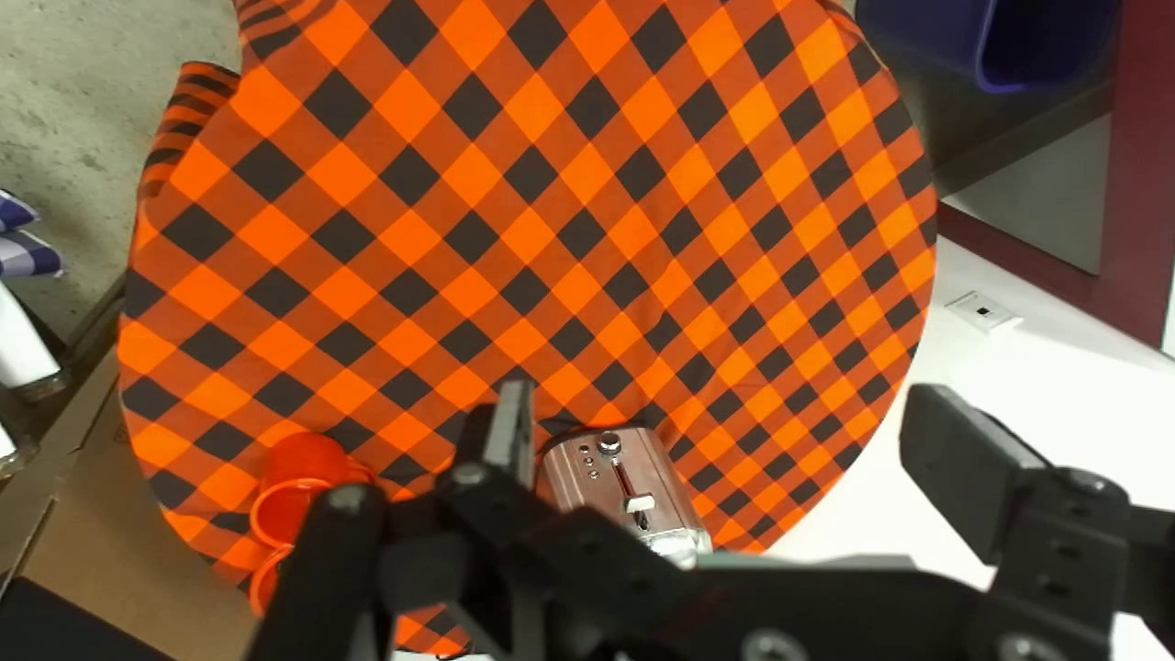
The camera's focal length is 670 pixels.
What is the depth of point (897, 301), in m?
0.85
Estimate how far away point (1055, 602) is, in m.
0.08
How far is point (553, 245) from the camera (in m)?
0.67
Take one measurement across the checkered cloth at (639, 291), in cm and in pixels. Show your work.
Real size ≈ 87.6 cm
Edge pixels: (128, 291), (930, 291)
Size in the image = 930 − 128 = 802 px
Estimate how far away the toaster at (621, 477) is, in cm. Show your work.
Real size ≈ 18.0 cm
Edge pixels: (553, 445), (697, 513)
Size in the image = √((697 − 553)² + (513 − 445)²) = 159 px
Distance from the camera = focal length × real size ÷ size in the image = 670 × 18.0 ÷ 159 = 75.8 cm
